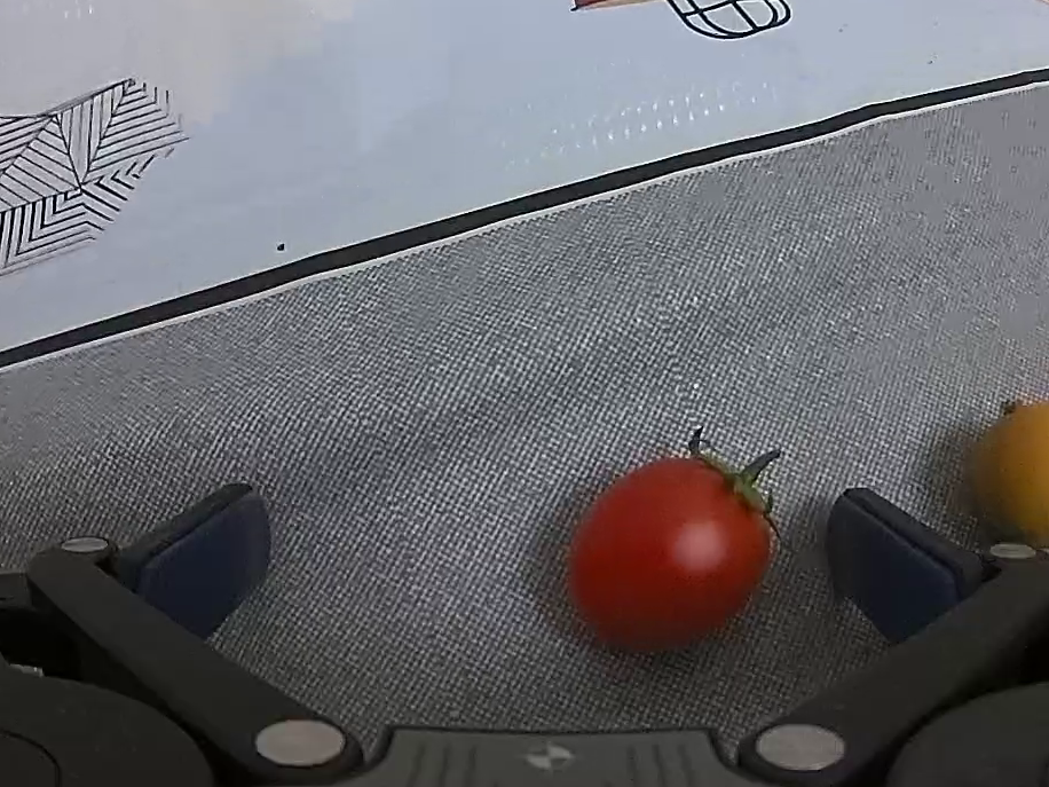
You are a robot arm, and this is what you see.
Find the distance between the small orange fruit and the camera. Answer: roughly 132mm
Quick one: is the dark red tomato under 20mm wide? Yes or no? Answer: no
